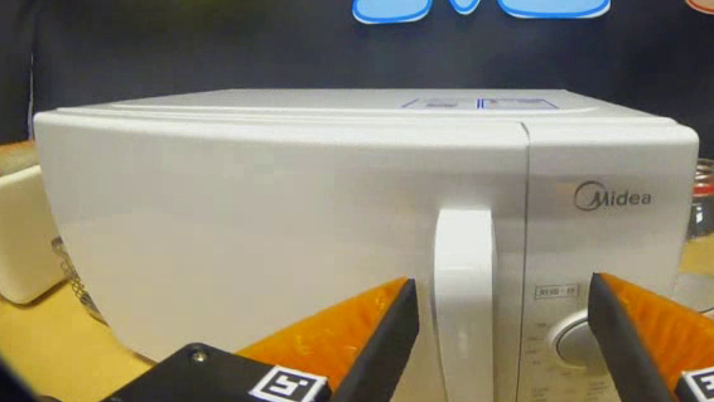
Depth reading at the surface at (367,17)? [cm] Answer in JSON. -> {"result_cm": 49.5}
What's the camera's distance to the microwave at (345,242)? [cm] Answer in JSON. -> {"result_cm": 16.9}
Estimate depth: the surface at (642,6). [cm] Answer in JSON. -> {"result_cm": 36.6}
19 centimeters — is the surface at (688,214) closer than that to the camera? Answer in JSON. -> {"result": true}
